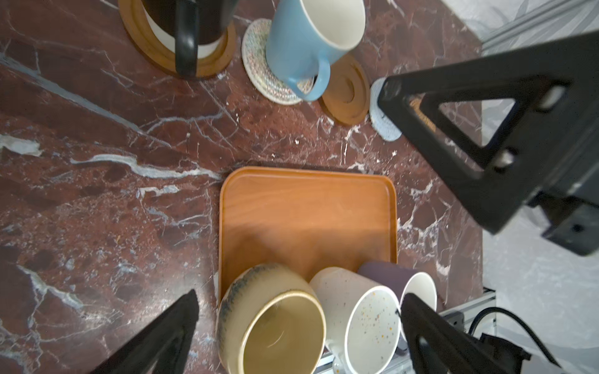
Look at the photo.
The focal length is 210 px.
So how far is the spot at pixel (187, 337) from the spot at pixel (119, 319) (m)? I get 0.175 m.
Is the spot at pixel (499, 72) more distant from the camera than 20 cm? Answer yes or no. no
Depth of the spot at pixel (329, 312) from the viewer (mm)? Somewhere near 231 mm.
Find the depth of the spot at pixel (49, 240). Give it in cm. The spot at pixel (49, 240) sits about 17.6 cm away.
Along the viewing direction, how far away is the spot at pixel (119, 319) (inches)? It's 7.8 in away.
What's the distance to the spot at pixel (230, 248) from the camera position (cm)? Around 24.6 cm.
